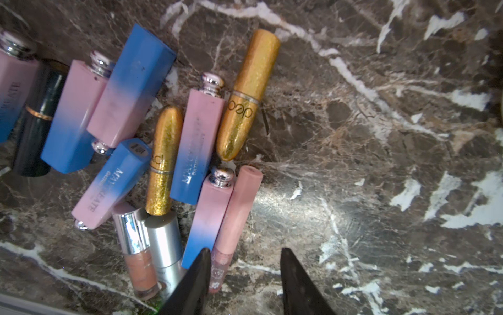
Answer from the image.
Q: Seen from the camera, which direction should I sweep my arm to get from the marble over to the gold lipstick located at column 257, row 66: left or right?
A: left
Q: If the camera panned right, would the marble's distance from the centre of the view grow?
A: no
